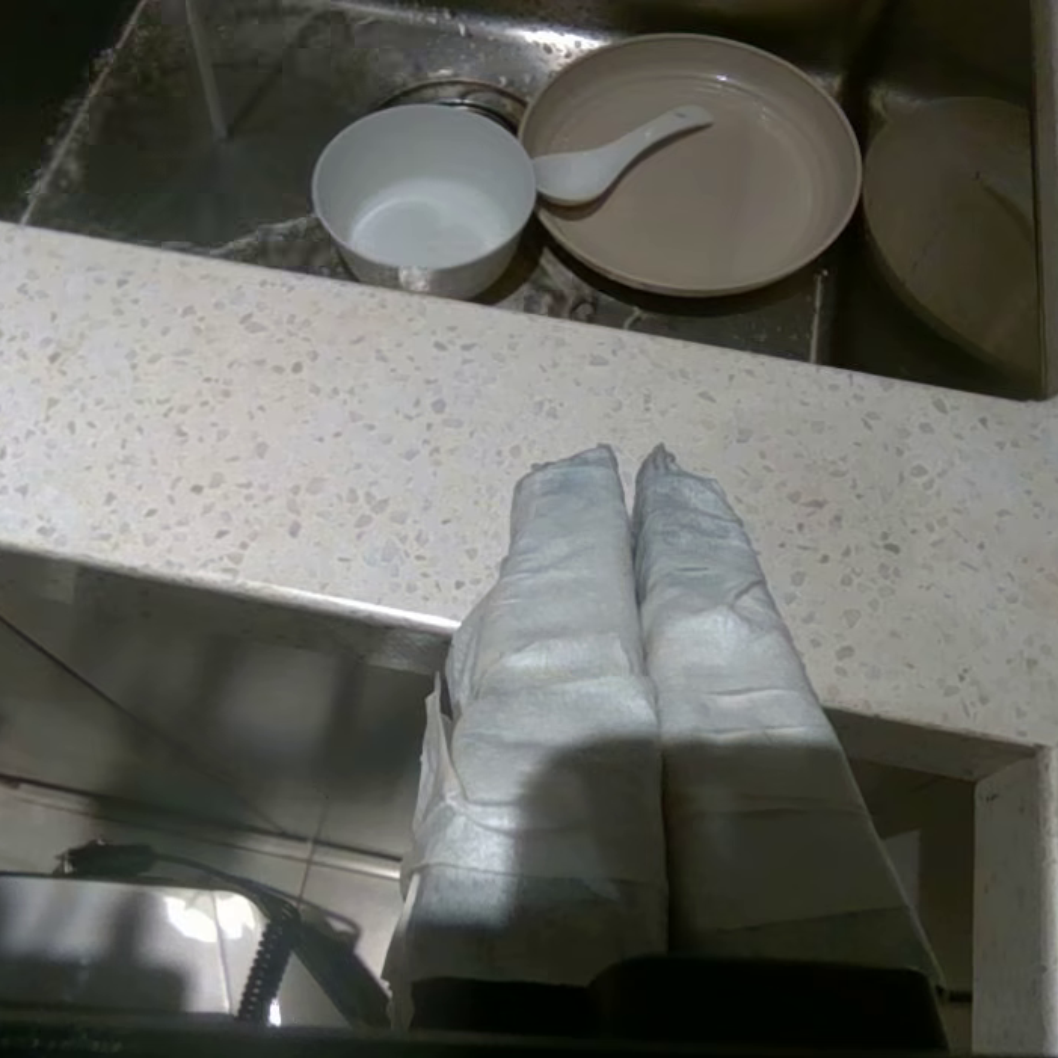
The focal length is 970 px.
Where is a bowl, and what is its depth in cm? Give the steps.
Position in the image: (421, 198)
Opposite edges: (311, 176), (532, 216)
Apparent span = √((532 - 311)² + (216 - 176)²) = 225 px
True span ≈ 12.7 cm
Distance from the camera = focal length · true span / apparent span = 970 · 12.7 / 225 = 54.8 cm
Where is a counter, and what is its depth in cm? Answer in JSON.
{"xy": [162, 394], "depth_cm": 27.3}
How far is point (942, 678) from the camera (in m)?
0.236
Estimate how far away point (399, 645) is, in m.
0.255
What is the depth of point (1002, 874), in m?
0.231
